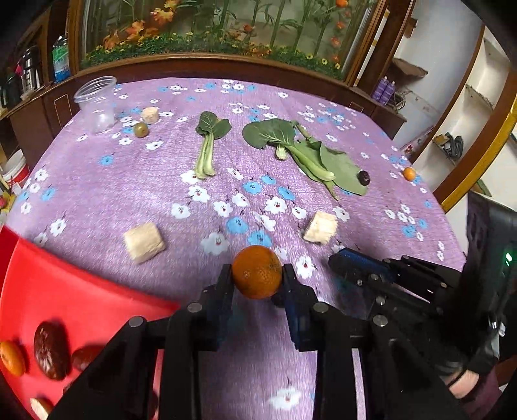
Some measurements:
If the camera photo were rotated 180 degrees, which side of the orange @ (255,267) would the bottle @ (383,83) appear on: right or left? left
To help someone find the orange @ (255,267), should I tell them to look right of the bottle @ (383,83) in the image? no
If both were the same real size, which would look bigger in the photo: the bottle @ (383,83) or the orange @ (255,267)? the orange
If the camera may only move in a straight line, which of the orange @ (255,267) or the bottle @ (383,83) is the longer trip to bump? the bottle
